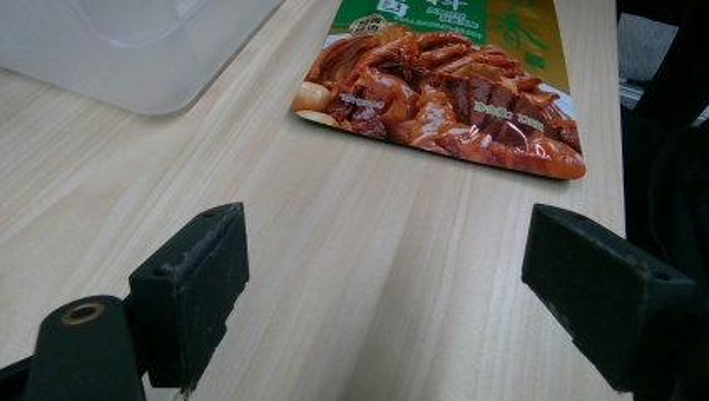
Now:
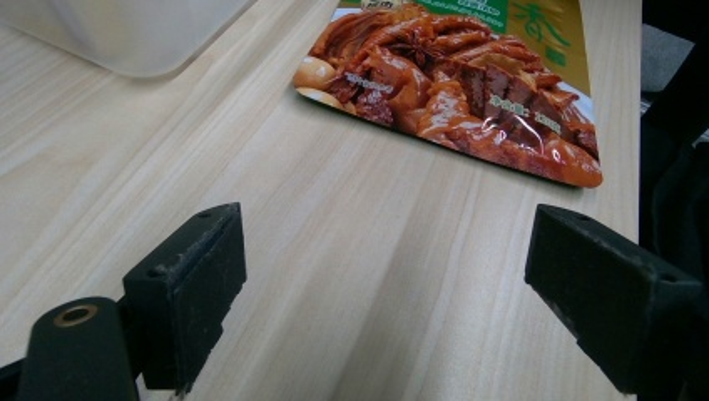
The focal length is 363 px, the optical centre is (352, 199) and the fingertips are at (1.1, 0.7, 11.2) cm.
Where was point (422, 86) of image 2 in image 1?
[410, 100]
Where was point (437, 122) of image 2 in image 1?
[427, 131]
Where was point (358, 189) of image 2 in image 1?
[359, 198]
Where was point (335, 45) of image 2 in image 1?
[328, 70]
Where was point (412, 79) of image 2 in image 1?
[401, 94]
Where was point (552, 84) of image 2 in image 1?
[533, 86]
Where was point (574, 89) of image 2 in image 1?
[554, 89]
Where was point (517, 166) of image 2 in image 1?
[505, 165]
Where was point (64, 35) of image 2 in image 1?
[87, 84]
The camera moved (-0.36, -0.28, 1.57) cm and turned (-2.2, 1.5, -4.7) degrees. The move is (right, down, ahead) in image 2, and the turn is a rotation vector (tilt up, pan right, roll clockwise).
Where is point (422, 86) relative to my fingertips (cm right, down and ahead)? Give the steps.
Same point in image 1: (410, 100)
Lens distortion: small, but the point shifts too little to triangulate reliably
Depth ≈ 18.7 cm
Right of the camera = (x − centre x) × depth / focal length = (422 − 352) × 18.7 / 363 = 3.6 cm
Down from the camera = (y − centre y) × depth / focal length = (86 − 199) × 18.7 / 363 = -5.8 cm
Offset = (right, down, depth) − fingertips = (3.6, -5.8, 18.7) − (1.1, 0.7, 11.2) = (2.5, -6.5, 7.5) cm
Between the fingers? no
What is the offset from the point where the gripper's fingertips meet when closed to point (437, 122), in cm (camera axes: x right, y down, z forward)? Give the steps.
Same point in image 1: (427, 131)
Lens distortion: small
With the camera's turn undone = (427, 131) rotated by (2.2, -1.5, 4.7) degrees = (424, 123)
Shift in x = 424 − 437 = -13 px
Pixels from centre = 424 − 352 = 72 px
Depth = (focal length × move right − pixels from centre × move ahead) / shift = (363 × (-0.36) − 72 × 1.57) / (-13) = (-130.68 − 113.04) / (-13) = -243.72 / (-13) = 18.7 cm
Right of the camera = (x − centre x) × depth / focal length = (437 − 352) × 18.7 / 363 = 4.4 cm
Down from the camera = (y − centre y) × depth / focal length = (122 − 199) × 18.7 / 363 = -4.0 cm
Offset = (right, down, depth) − fingertips = (4.4, -4.0, 18.7) − (1.1, 0.7, 11.2) = (3.3, -4.7, 7.5) cm
Between the fingers? no
